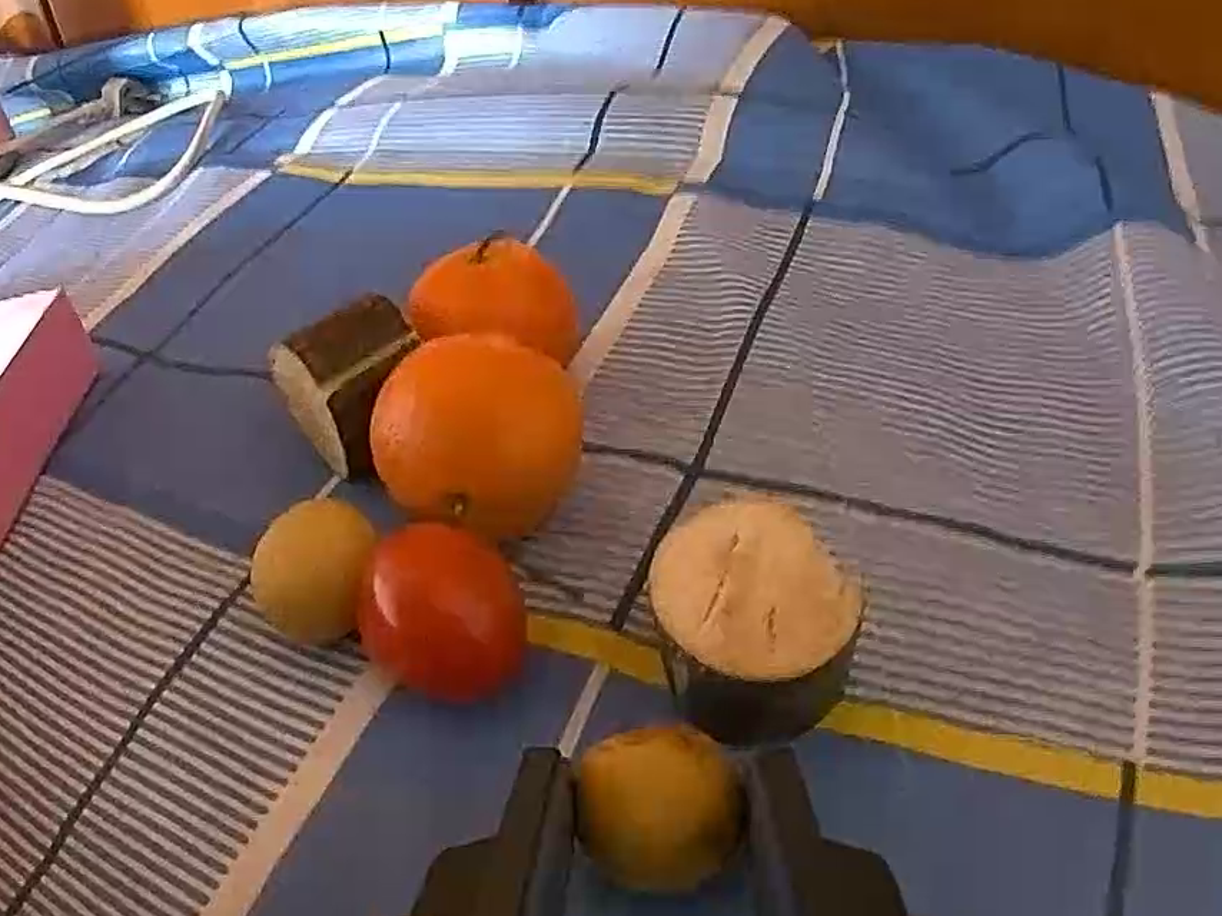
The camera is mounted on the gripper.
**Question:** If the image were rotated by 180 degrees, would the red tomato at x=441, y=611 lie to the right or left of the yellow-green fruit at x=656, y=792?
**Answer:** Right.

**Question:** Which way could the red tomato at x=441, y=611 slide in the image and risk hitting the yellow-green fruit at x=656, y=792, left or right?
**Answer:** Right.

